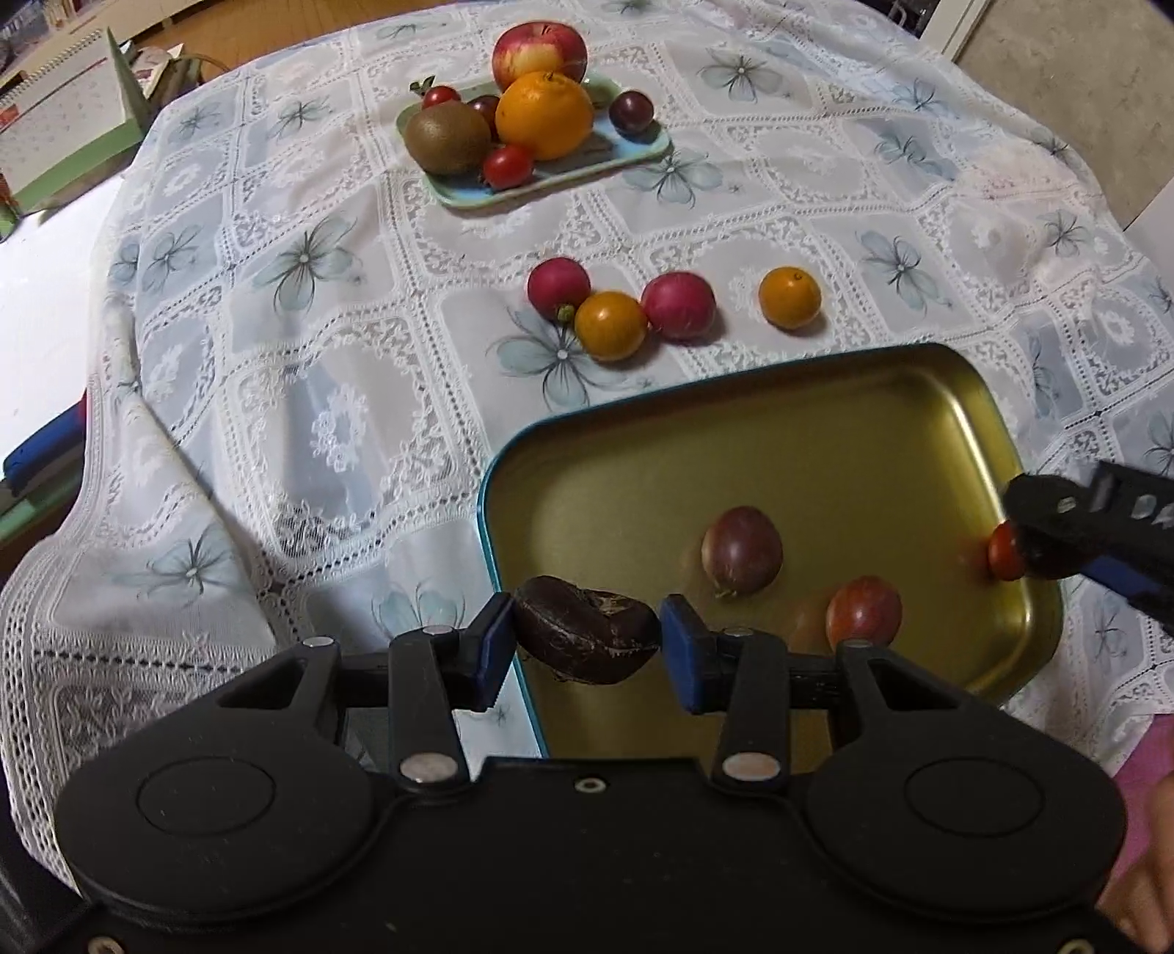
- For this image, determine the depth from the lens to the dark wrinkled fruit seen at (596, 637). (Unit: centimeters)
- approx. 13.0 cm
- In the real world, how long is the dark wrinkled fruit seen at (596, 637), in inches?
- approx. 1.4 in
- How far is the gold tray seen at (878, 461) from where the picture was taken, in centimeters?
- approx. 28.2 cm
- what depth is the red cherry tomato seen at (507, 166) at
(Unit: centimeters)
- approx. 31.5 cm
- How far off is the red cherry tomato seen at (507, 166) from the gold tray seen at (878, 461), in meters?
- approx. 0.295 m
